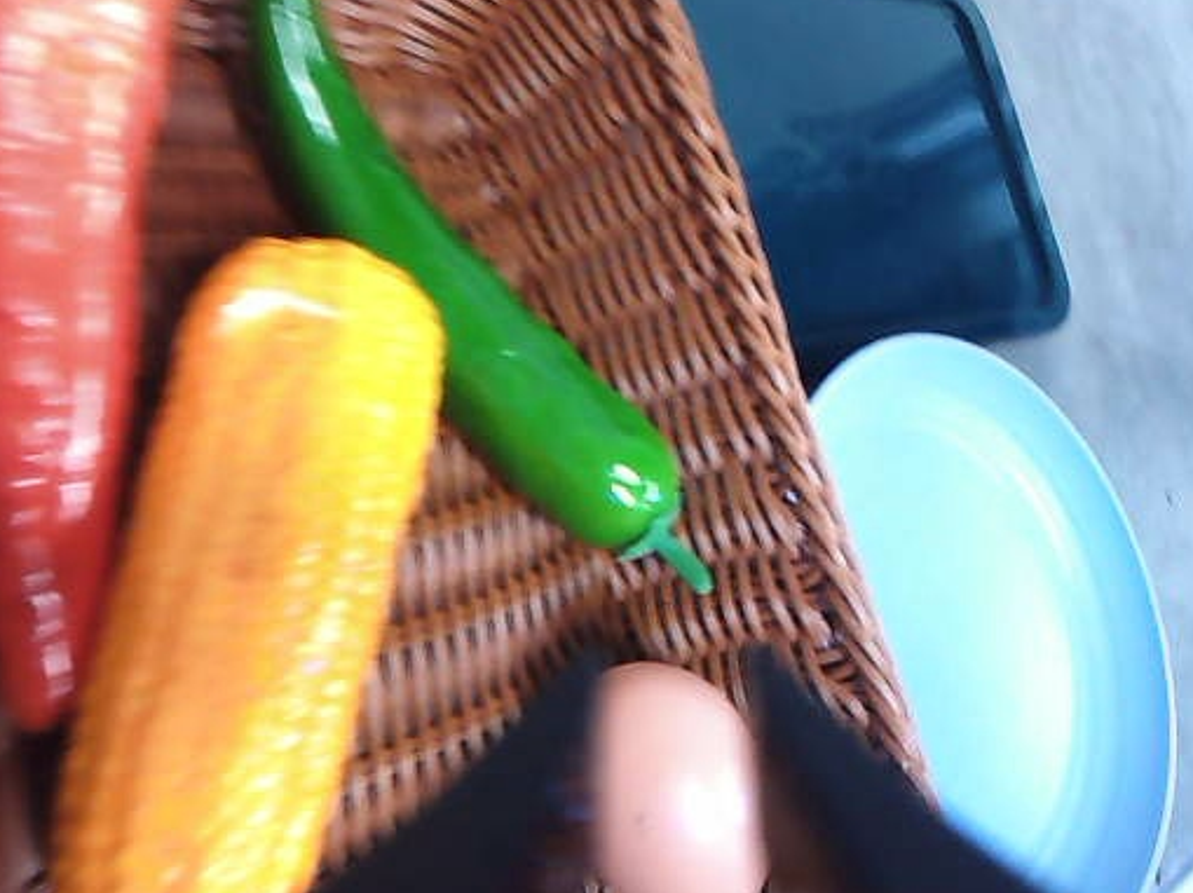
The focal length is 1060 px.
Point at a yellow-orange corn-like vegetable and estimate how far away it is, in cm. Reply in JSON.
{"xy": [280, 481], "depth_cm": 18.3}
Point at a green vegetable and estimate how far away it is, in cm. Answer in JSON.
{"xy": [551, 427], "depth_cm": 23.5}
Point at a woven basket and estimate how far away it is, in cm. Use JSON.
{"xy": [509, 29], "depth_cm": 27.8}
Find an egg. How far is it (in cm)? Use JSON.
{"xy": [676, 798], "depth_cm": 22.0}
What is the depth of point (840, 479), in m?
0.346
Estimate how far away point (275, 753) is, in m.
0.175
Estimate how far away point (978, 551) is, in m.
0.384
